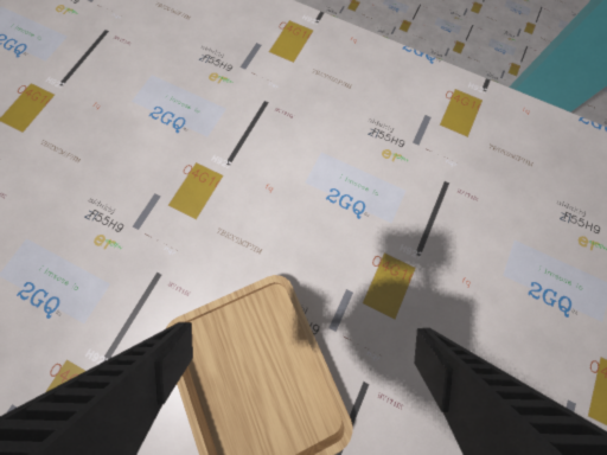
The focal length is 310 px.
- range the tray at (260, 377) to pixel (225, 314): 5.8 cm
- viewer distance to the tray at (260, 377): 25.3 cm
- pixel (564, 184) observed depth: 30.8 cm
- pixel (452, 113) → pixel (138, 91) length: 33.2 cm
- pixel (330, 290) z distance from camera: 27.5 cm
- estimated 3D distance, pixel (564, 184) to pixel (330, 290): 25.9 cm
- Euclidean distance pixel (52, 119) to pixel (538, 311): 50.1 cm
